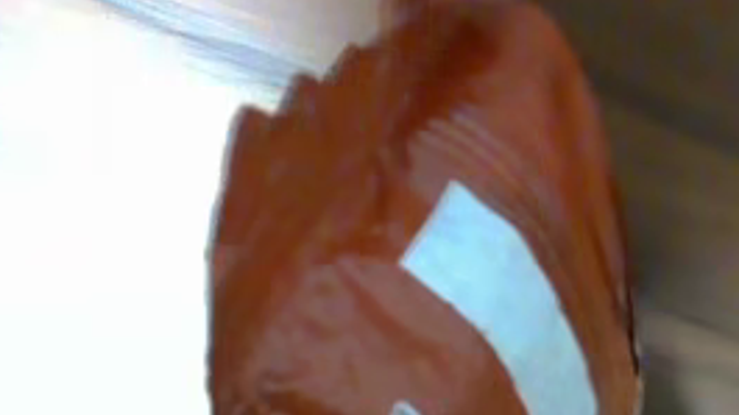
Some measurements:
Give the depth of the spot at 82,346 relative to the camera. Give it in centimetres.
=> 11.4 cm from the camera.
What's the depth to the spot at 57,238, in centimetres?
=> 11.0 cm.
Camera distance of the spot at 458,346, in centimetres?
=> 6.6 cm or so.
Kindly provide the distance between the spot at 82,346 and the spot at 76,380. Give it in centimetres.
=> Around 0.5 cm.
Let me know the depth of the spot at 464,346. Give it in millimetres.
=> 66 mm.
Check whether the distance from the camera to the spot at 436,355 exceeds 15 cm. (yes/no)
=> No
